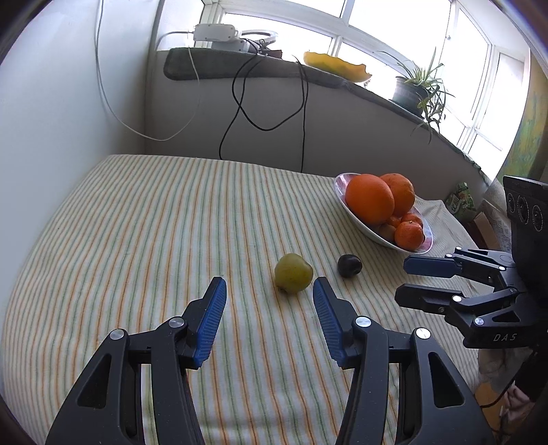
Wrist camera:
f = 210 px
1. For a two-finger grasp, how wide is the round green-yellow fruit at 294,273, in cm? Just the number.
3.3
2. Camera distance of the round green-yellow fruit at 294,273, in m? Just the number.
0.167
